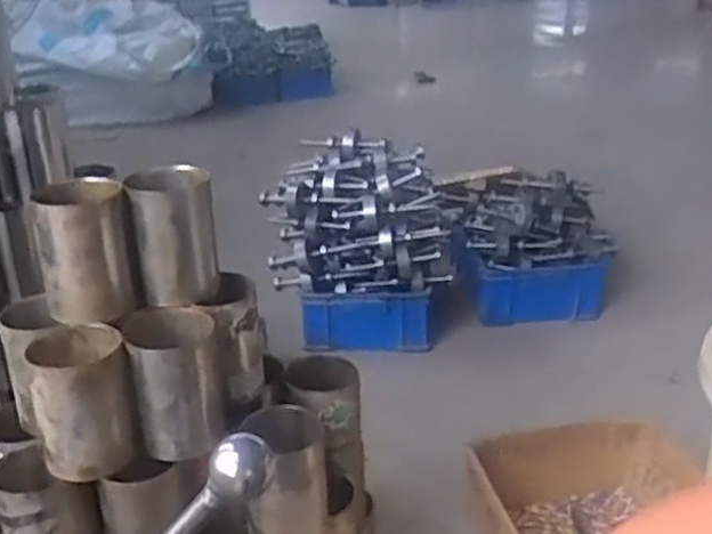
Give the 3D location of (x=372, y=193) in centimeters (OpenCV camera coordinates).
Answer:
(3.6, -15.8, 170.3)

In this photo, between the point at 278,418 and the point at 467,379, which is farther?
the point at 467,379

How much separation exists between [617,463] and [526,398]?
1.689ft

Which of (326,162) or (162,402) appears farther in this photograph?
(326,162)

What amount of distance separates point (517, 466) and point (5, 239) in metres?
0.91

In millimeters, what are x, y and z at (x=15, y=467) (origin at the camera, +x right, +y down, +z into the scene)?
(-347, 204, 802)

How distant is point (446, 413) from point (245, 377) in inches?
36.11

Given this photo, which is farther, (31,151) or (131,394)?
(31,151)

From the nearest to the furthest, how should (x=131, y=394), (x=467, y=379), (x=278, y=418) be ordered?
(x=131, y=394) < (x=278, y=418) < (x=467, y=379)

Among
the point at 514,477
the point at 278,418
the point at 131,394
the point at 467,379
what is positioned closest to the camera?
the point at 131,394

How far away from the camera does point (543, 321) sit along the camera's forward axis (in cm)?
180.4

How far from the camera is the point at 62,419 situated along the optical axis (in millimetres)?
758

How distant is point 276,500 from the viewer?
855 millimetres

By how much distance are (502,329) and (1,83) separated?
1.13 meters

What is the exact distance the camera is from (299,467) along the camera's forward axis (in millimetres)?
844

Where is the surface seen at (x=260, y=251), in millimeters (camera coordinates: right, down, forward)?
(-210, -34, 1746)

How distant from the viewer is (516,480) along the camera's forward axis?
1.25 m

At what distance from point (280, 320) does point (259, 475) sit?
141.6 centimetres

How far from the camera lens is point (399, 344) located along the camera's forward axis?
68.67 inches

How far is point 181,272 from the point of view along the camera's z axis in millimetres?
853

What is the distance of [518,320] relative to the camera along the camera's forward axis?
5.881ft

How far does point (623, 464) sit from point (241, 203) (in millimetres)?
927

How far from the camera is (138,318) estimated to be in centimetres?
83.6
